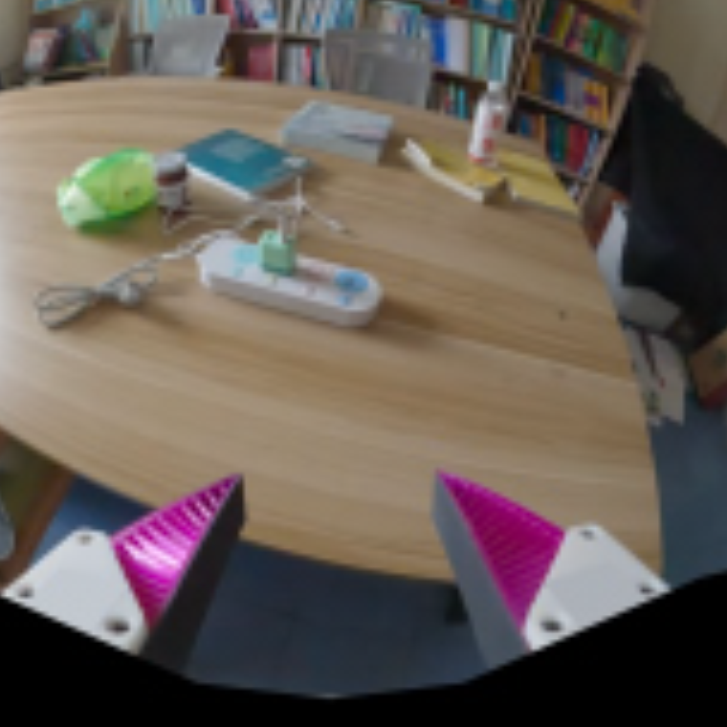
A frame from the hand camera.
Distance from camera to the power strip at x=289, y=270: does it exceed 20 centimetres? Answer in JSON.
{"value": true}
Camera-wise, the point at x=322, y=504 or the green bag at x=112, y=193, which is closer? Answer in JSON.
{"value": "point at x=322, y=504"}
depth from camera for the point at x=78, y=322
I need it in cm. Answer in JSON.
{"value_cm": 42.4}
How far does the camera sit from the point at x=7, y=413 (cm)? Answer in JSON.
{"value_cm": 33.1}
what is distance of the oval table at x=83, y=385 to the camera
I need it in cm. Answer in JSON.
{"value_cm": 37.9}
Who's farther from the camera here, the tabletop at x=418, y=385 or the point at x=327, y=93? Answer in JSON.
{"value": "point at x=327, y=93"}
